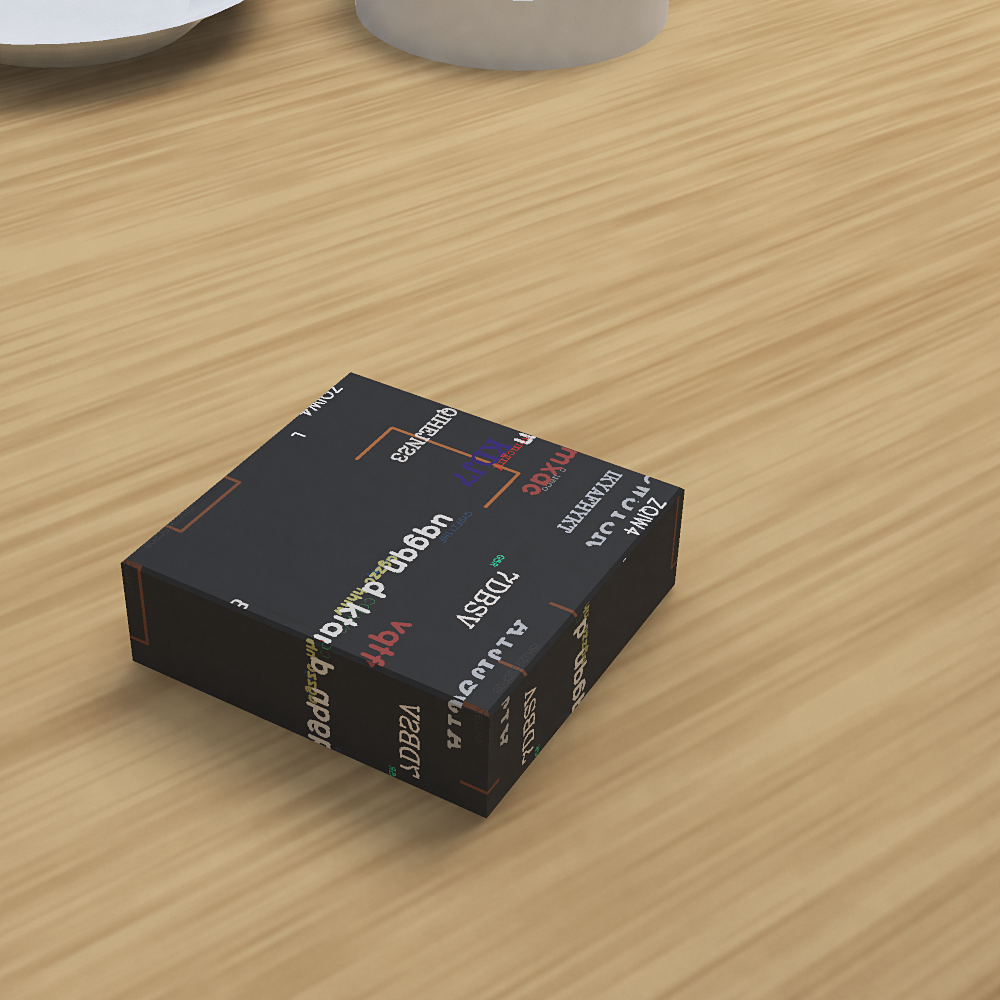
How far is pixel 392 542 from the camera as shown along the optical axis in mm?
367

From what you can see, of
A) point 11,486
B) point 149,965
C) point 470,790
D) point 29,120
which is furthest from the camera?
point 29,120

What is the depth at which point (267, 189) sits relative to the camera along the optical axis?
541mm

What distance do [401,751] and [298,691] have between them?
2.3 centimetres

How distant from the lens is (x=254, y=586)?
0.355m

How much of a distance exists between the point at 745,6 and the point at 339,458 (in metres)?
0.339

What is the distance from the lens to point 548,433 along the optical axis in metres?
0.446

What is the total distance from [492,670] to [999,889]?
99 mm

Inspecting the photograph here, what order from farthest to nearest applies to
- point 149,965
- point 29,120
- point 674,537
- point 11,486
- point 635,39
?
point 635,39 → point 29,120 → point 11,486 → point 674,537 → point 149,965

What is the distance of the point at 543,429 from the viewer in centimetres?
44.7

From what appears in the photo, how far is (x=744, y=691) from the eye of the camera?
1.230 ft

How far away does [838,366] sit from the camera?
1.550ft

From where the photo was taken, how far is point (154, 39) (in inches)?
23.72

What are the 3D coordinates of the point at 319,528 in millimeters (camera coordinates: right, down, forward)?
(-36, 6, 370)

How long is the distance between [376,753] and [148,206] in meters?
0.235

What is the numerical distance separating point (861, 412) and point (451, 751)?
166mm

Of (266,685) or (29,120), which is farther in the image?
(29,120)

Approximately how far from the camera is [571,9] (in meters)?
0.602

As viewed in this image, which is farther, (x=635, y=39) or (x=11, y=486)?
(x=635, y=39)

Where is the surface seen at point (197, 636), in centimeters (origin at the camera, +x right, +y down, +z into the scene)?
(-5.9, 2.6, 36.1)

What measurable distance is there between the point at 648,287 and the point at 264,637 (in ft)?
0.630

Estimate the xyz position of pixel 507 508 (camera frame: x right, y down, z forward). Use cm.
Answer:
(0.2, 0.2, 37.7)

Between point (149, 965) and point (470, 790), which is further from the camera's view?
point (470, 790)
